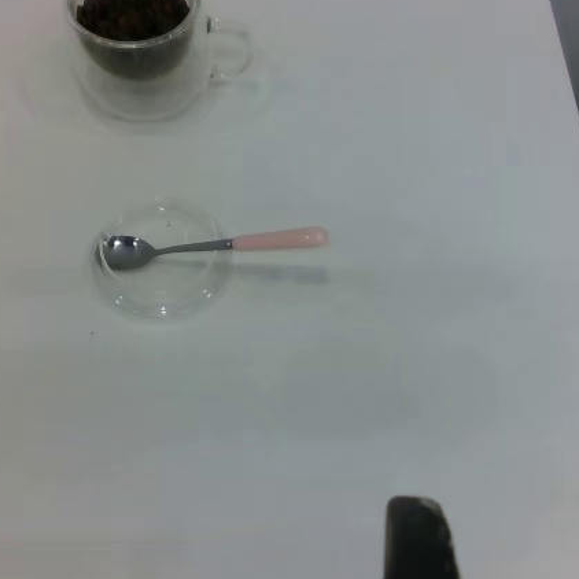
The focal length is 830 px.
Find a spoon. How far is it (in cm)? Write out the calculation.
Pixel: (126, 251)
Endpoints: (96, 254), (327, 244)
Size in pixels = sqrt((327 - 96)^2 + (254 - 244)^2) = 231 px
Actual size: about 14.5 cm
Distance from the camera = focal length * actual size / size in pixels = 830 * 14.5 / 231 = 52.1 cm
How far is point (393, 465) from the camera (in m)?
0.474
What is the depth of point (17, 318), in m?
0.508
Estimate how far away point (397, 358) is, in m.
0.506
